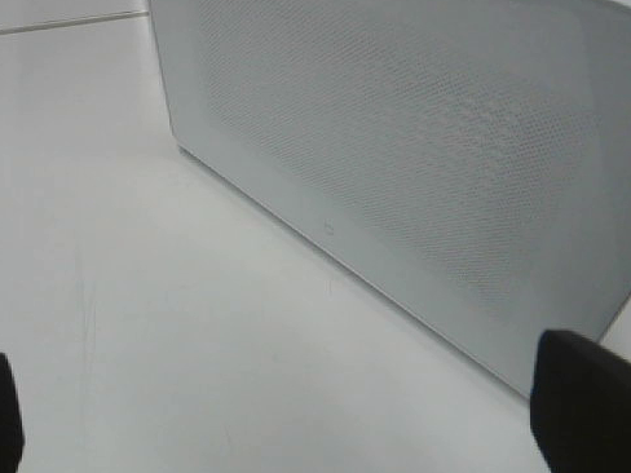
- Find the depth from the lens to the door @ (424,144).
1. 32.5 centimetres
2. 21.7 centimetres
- 1.
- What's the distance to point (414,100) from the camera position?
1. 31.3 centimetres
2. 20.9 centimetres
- 1.
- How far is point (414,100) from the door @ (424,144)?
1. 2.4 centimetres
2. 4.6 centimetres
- 1.
